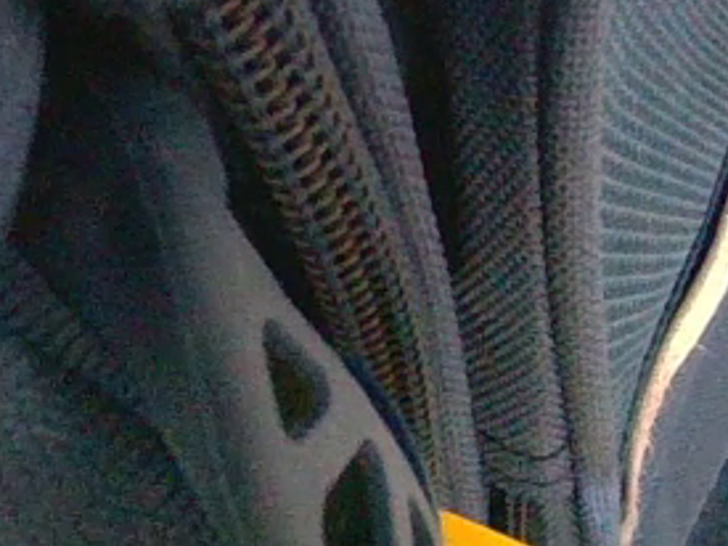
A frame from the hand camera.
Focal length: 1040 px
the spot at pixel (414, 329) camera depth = 0.083 m
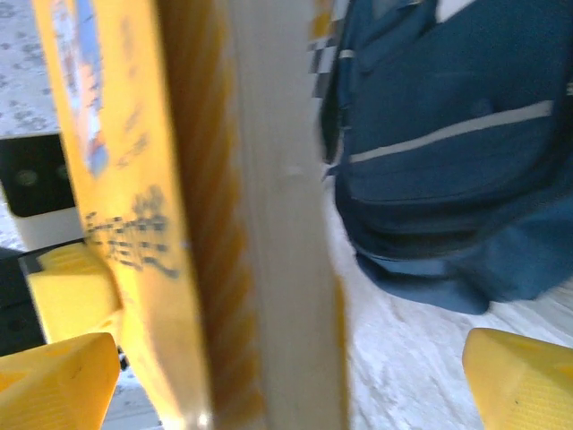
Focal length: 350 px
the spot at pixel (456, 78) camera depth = 0.271 m
